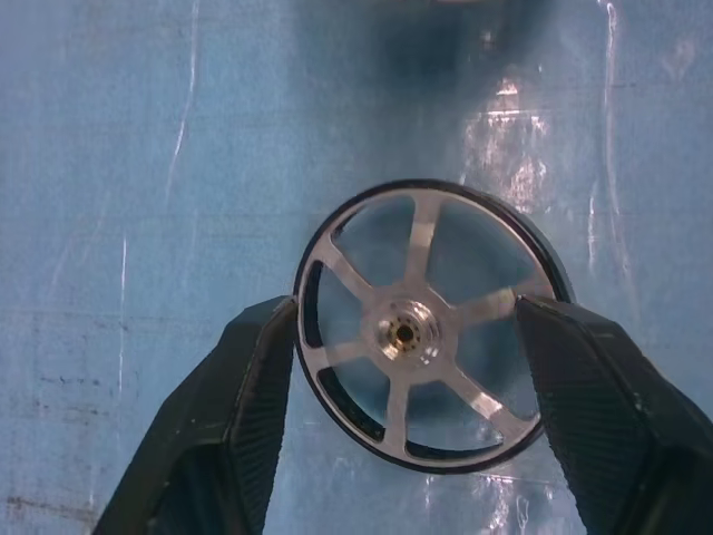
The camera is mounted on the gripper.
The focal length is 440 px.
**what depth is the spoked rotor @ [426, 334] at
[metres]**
0.120 metres.

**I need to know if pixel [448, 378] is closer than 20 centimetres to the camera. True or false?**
True.

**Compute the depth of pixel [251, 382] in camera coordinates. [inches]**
2.7 inches.

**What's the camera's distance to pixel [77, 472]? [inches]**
7.6 inches.

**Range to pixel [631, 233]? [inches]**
5.4 inches.

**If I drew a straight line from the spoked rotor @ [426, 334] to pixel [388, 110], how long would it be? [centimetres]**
8.0 centimetres.

